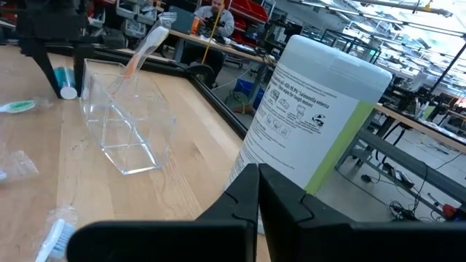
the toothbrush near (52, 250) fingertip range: 7.0 in
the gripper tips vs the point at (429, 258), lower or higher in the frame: higher
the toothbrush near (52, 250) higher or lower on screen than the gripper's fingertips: lower
